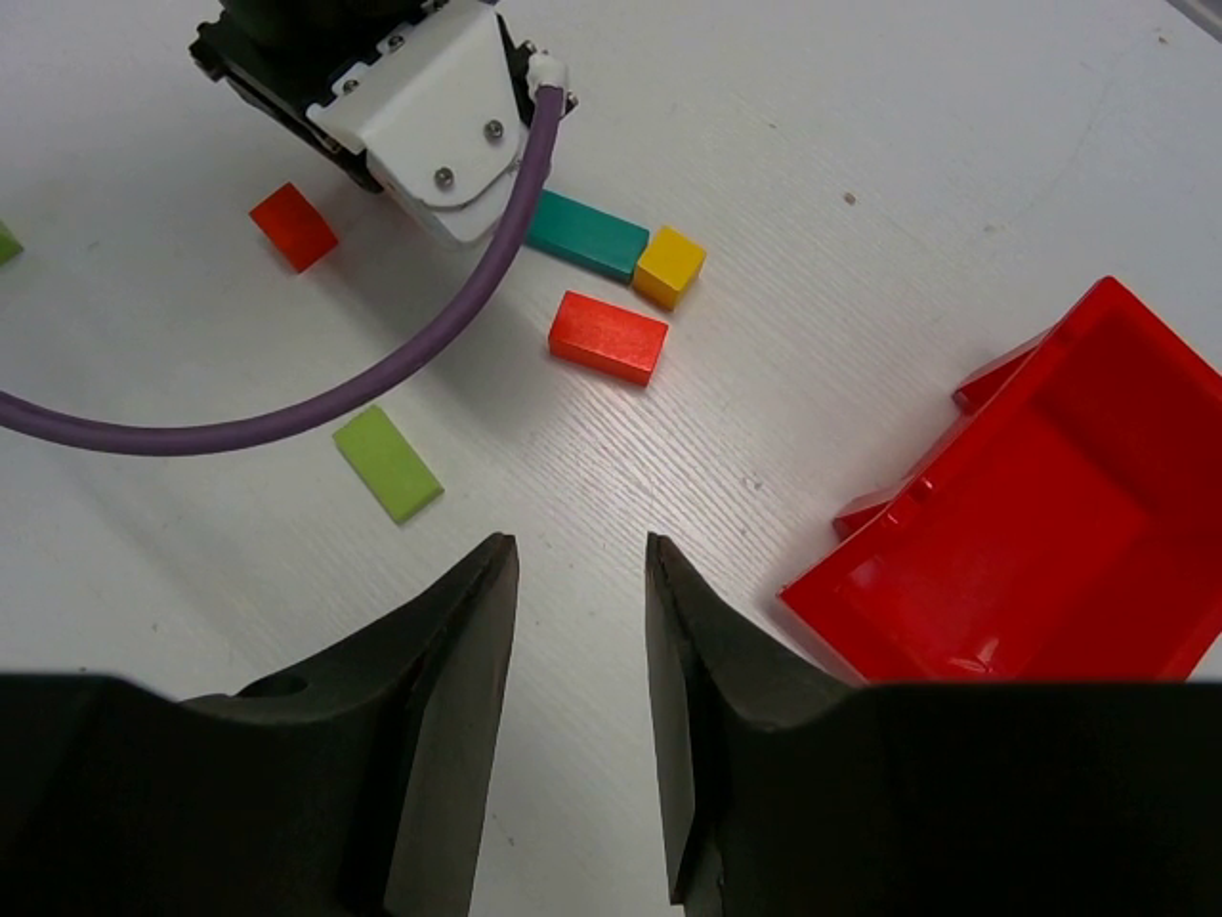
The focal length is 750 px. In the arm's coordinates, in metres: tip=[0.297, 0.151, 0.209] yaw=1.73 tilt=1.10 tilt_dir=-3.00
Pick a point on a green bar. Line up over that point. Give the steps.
Green bar: pixel (371, 444)
Spot straight below the gripper: (579, 595)
Error right in the image ≈ -0.095 m
Error up in the image ≈ 0.067 m
Image right, in the arm's axes = (cos(yaw), sin(yaw)) = (cos(1.73), sin(1.73)) = (-0.159, 0.987)
Image up, in the arm's axes = (-sin(yaw), cos(yaw)) = (-0.987, -0.159)
Move = error right × image right + error up × image up = -0.095 × (-0.159, 0.987) + 0.067 × (-0.987, -0.159) = (-0.051, -0.104) m
Goal = tip + move = (0.297, 0.151) + (-0.051, -0.104) = (0.246, 0.047) m
Length of the move = √((-0.051)² + (-0.104)²) = 0.116 m
Lined up before the move (within 0.02 m)? 0.116 ≥ 0.02, so no
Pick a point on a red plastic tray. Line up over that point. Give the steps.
Red plastic tray: pixel (1045, 549)
Spot straight below the gripper: (579, 595)
Error right in the image ≈ 0.220 m
Error up in the image ≈ 0.023 m
Image right, in the arm's axes = (cos(yaw), sin(yaw)) = (cos(1.73), sin(1.73)) = (-0.159, 0.987)
Image up, in the arm's axes = (-sin(yaw), cos(yaw)) = (-0.987, -0.159)
Move = error right × image right + error up × image up = 0.220 × (-0.159, 0.987) + 0.023 × (-0.987, -0.159) = (-0.058, 0.213) m
Goal = tip + move = (0.297, 0.151) + (-0.058, 0.213) = (0.239, 0.364) m
Length of the move = √((-0.058)² + 0.213²) = 0.221 m
Lined up before the move (within 0.02 m)? 0.221 ≥ 0.02, so no
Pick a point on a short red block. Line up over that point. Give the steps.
Short red block: pixel (287, 218)
Spot straight below the gripper: (579, 595)
Error right in the image ≈ -0.136 m
Error up in the image ≈ 0.168 m
Image right, in the arm's axes = (cos(yaw), sin(yaw)) = (cos(1.73), sin(1.73)) = (-0.159, 0.987)
Image up, in the arm's axes = (-sin(yaw), cos(yaw)) = (-0.987, -0.159)
Move = error right × image right + error up × image up = -0.136 × (-0.159, 0.987) + 0.168 × (-0.987, -0.159) = (-0.144, -0.161) m
Goal = tip + move = (0.297, 0.151) + (-0.144, -0.161) = (0.153, -0.010) m
Length of the move = √((-0.144)² + (-0.161)²) = 0.216 m
Lined up before the move (within 0.02 m)? 0.216 ≥ 0.02, so no
